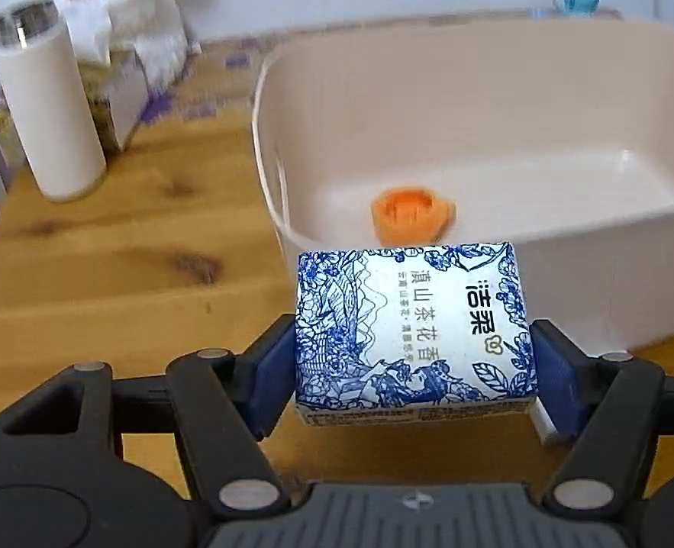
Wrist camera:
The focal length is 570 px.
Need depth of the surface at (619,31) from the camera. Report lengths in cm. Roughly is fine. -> Somewhere near 34 cm.
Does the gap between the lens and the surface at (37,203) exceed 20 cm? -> yes
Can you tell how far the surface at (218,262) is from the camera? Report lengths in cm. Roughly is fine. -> Roughly 37 cm.
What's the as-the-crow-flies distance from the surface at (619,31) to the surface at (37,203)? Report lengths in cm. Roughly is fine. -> 48 cm or so.
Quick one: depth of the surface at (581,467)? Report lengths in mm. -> The surface at (581,467) sits about 66 mm away.
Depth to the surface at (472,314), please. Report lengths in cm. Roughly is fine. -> Approximately 14 cm.
